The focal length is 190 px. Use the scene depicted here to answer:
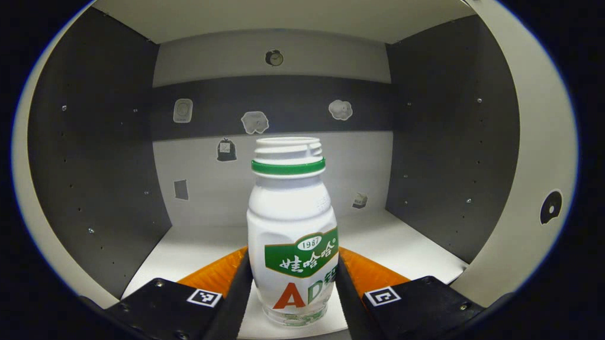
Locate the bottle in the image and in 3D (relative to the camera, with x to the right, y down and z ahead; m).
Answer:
[292,232], at (-0.004, 0.032, 0.082)

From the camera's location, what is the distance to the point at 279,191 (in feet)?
0.28

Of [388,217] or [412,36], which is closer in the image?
[412,36]

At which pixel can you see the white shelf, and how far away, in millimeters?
[418,249], 256 millimeters

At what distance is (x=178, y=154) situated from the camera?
0.30m

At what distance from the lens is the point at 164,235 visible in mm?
288

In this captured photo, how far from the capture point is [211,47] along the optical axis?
0.834 feet

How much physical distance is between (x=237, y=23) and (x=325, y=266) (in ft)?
1.32

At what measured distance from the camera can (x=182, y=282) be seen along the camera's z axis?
7.1cm

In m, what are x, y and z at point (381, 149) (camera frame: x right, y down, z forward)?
(0.170, -0.047, 0.379)

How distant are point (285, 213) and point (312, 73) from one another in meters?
0.32

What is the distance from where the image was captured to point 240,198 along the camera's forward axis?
35.0 cm

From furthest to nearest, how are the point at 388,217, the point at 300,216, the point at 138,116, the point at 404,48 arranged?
the point at 388,217
the point at 404,48
the point at 138,116
the point at 300,216

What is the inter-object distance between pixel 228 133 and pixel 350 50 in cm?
31.0

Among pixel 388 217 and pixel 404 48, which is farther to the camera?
pixel 388 217

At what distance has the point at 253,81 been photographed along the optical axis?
0.29 m

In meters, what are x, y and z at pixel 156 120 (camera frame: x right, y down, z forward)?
(-0.275, -0.100, 0.268)

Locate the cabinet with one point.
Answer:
(93,137)

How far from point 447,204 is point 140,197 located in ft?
1.66

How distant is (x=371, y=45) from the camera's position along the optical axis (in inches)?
12.22
